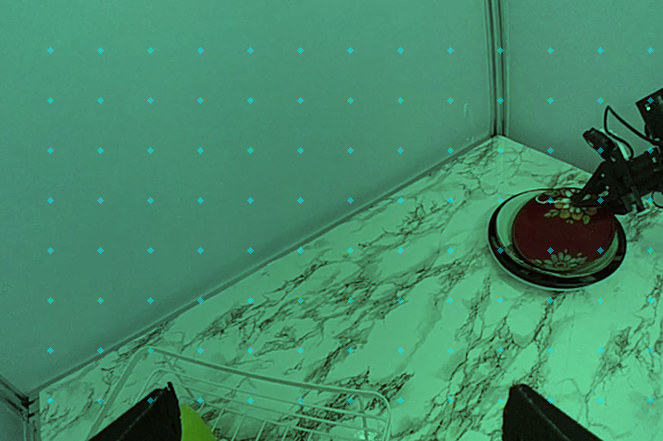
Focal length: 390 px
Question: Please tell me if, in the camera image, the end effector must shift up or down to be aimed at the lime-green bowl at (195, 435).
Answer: down

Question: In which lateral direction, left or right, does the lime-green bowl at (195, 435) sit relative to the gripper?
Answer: left

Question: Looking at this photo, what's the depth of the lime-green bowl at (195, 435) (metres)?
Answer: 0.342 metres

